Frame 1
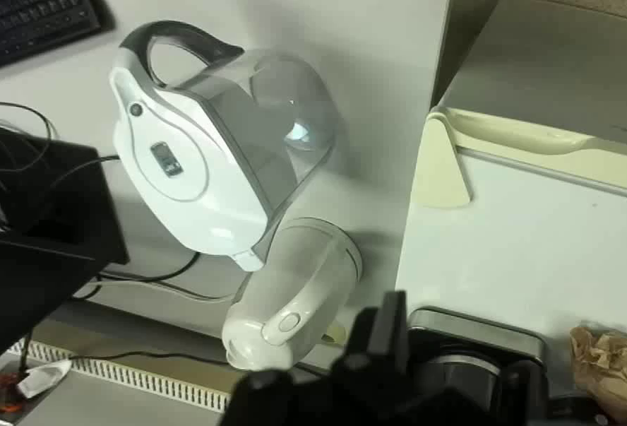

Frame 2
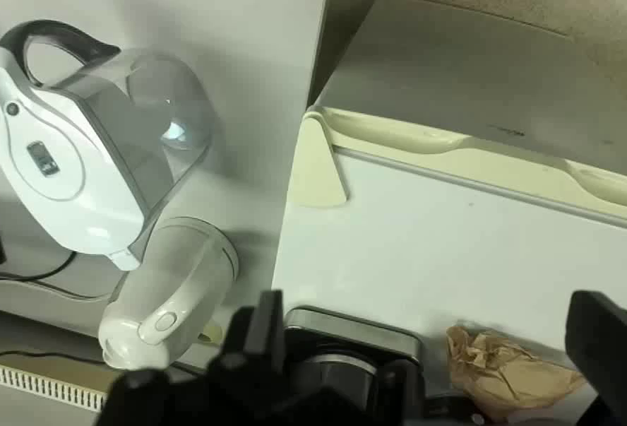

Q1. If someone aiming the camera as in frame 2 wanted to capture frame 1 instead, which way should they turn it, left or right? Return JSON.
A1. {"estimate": "left"}

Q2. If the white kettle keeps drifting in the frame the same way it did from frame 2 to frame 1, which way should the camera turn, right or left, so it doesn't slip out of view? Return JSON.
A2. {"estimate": "right"}

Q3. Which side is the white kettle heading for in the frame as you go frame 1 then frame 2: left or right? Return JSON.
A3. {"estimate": "left"}

